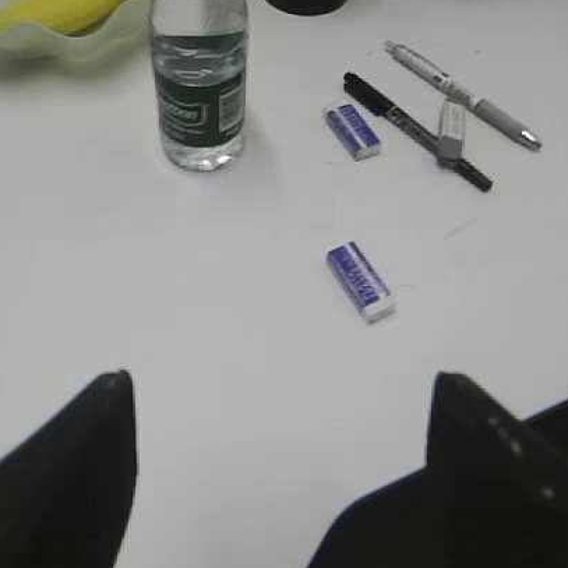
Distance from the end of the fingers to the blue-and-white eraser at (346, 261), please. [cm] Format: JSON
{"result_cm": 29.7}
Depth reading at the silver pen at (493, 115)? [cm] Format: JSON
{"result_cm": 49.8}
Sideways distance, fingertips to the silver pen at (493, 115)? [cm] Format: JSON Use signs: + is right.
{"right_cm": 16.0}
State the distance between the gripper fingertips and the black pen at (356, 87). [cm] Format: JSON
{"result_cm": 41.9}
